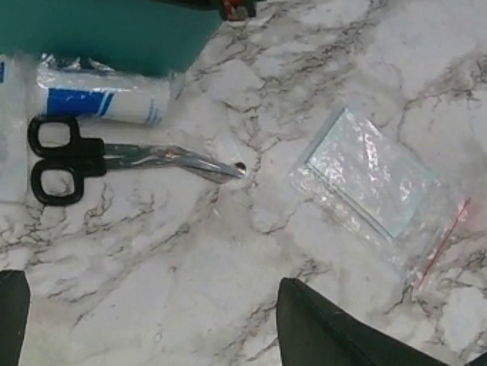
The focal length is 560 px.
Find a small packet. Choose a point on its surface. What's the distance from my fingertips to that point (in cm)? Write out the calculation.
Where the fingertips would meet: at (146, 292), depth ≈ 14.9 cm
Small packet: at (373, 185), depth ≈ 42.0 cm
Ahead = object depth - fingertip depth = 42.0 - 14.9 = 27.1 cm
Right of the fingertips ≈ 16.0 cm
Down from the fingertips ≈ -4.6 cm
Straight-line distance = sqrt(ahead^2 + right^2 + down^2) = sqrt(27.1^2 + 16.0^2 + (-4.6)^2) = 31.8 cm
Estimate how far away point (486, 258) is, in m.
0.436
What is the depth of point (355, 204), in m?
0.412
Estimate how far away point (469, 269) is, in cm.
42.9
